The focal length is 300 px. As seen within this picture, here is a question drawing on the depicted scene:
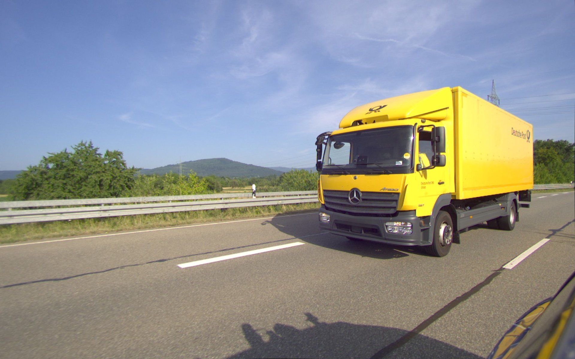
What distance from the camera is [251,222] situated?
986 cm

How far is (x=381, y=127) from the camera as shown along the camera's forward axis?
5.94 m

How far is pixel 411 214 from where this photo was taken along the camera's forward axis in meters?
5.22

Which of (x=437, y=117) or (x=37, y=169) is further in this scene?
(x=37, y=169)

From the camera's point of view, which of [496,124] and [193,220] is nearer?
[496,124]

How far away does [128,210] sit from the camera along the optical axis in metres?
9.02

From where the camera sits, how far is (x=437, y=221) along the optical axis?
553cm

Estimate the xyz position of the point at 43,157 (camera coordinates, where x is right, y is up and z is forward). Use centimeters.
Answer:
(-2865, 213, 3542)

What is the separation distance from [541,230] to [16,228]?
45.9ft

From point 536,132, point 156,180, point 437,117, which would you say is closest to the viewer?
point 437,117

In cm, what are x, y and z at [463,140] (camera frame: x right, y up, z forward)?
(372, 70, 615)

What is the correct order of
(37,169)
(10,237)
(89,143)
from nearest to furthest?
(10,237) → (37,169) → (89,143)

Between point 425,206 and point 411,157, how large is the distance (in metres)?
0.88

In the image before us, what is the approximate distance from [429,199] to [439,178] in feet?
1.73

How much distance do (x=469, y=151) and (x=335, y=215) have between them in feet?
10.1

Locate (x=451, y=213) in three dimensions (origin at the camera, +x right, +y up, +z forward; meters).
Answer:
(3.37, -0.73, 5.96)

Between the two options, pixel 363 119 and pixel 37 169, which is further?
pixel 37 169

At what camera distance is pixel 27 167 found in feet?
117

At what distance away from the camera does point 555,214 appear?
11.9 meters

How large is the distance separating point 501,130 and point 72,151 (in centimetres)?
4907

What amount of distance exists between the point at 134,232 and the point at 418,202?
23.7 ft

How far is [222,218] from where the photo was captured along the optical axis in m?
10.7

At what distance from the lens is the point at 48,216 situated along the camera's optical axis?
778 centimetres
